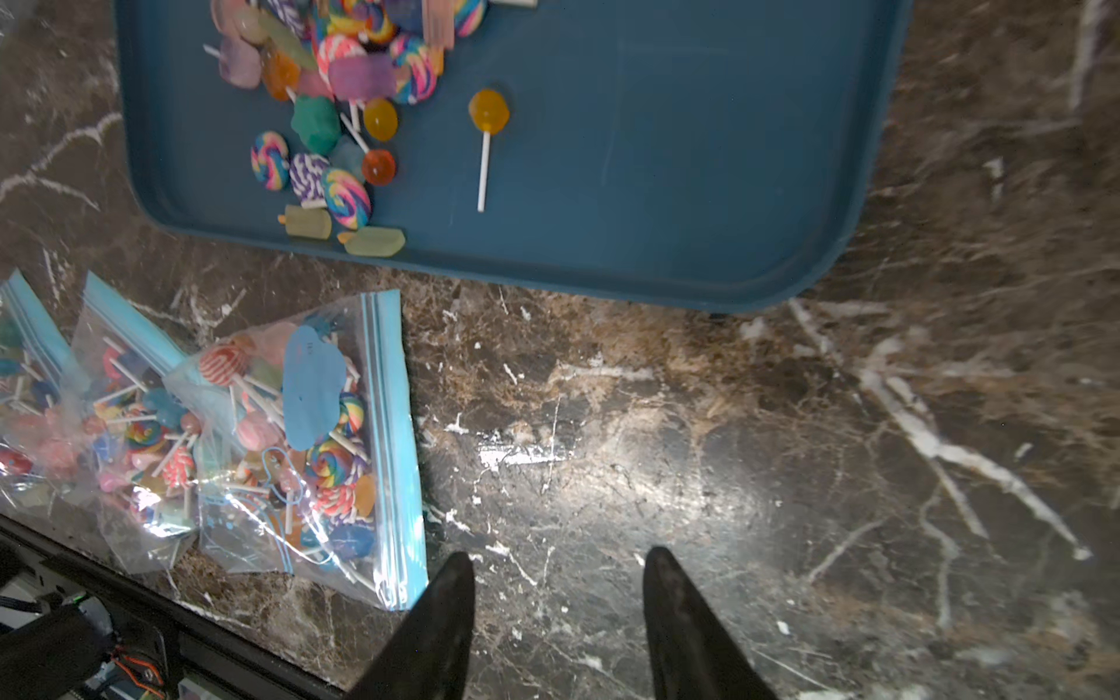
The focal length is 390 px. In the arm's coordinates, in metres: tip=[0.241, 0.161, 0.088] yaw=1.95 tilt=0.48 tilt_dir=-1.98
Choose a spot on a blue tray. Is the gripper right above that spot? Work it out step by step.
Blue tray: pixel (682, 156)
Where the gripper would land: (623, 450)
Offset right in the picture ≈ 0.020 m
Offset up in the picture ≈ 0.108 m
Picture right, in the arm's axes = (cos(yaw), sin(yaw)) = (cos(1.95), sin(1.95)) = (-0.370, 0.929)
Picture up, in the arm's axes = (-sin(yaw), cos(yaw)) = (-0.929, -0.370)
Move = offset right × picture right + offset up × picture up = 0.020 × (-0.370, 0.929) + 0.108 × (-0.929, -0.370) = (-0.108, -0.021) m
New position = tip + move = (0.241, 0.161) + (-0.108, -0.021) = (0.133, 0.140) m
Length of the move = √((-0.108)² + (-0.021)²) = 0.110 m
Lined up (within 0.02 m)? 0.110 ≥ 0.02, so no
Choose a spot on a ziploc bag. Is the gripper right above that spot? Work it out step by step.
Ziploc bag: pixel (297, 389)
Where the gripper would land: (623, 450)
Offset right in the picture ≈ -0.167 m
Offset up in the picture ≈ 0.015 m
Picture right, in the arm's axes = (cos(yaw), sin(yaw)) = (cos(1.95), sin(1.95)) = (-0.370, 0.929)
Picture up, in the arm's axes = (-sin(yaw), cos(yaw)) = (-0.929, -0.370)
Move = offset right × picture right + offset up × picture up = -0.167 × (-0.370, 0.929) + 0.015 × (-0.929, -0.370) = (0.048, -0.161) m
New position = tip + move = (0.241, 0.161) + (0.048, -0.161) = (0.289, 0.000) m
Length of the move = √(0.048² + (-0.161)²) = 0.168 m
Lined up (within 0.02 m)? 0.168 ≥ 0.02, so no
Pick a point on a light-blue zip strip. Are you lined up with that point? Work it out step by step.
Light-blue zip strip: pixel (126, 322)
Where the gripper would land: (623, 450)
Offset right in the picture ≈ -0.318 m
Offset up in the picture ≈ 0.044 m
Picture right, in the arm's axes = (cos(yaw), sin(yaw)) = (cos(1.95), sin(1.95)) = (-0.370, 0.929)
Picture up, in the arm's axes = (-sin(yaw), cos(yaw)) = (-0.929, -0.370)
Move = offset right × picture right + offset up × picture up = -0.318 × (-0.370, 0.929) + 0.044 × (-0.929, -0.370) = (0.077, -0.312) m
New position = tip + move = (0.241, 0.161) + (0.077, -0.312) = (0.318, -0.151) m
Length of the move = √(0.077² + (-0.312)²) = 0.321 m
Lined up (within 0.02 m)? 0.321 ≥ 0.02, so no
